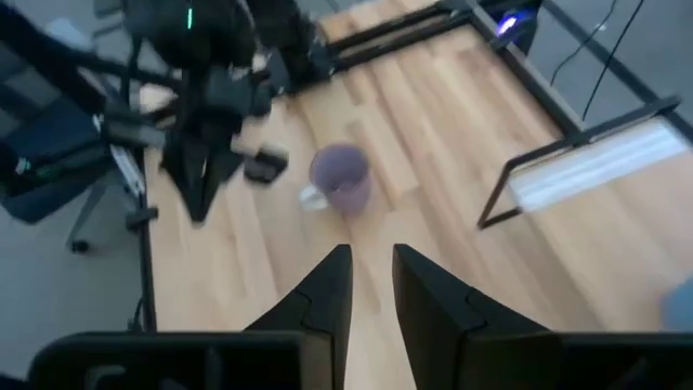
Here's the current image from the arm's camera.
[INFO] depth of the surface at 348,262: 9.1 centimeters.
[INFO] depth of the surface at 87,212: 169.5 centimeters.
[INFO] depth of the surface at 287,277: 55.0 centimeters.
[INFO] depth of the surface at 670,144: 39.9 centimeters.
[INFO] depth of the surface at 85,207: 168.6 centimeters.
[INFO] depth of the surface at 678,293: 29.2 centimeters.
[INFO] the surface at 449,150 depth value: 61.4 centimeters.
